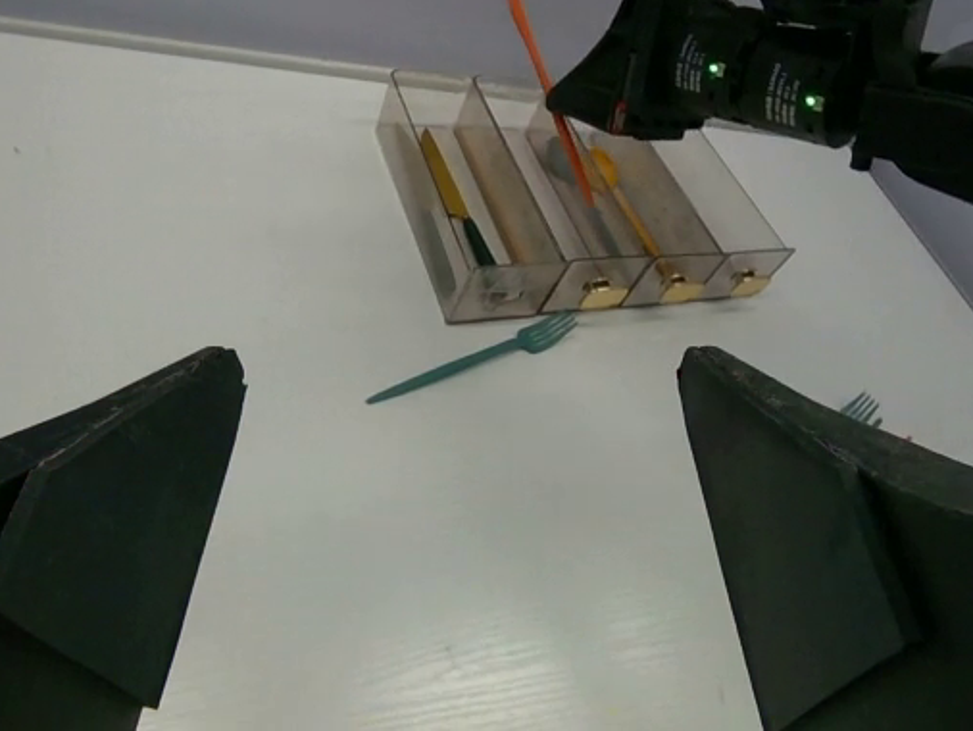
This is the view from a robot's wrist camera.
The picture puts the teal fork located at 535,337 at a depth of 57.2 cm.
The horizontal offset in the image from the tool tip to the teal fork located at 535,337 is 4.3 cm to the right.
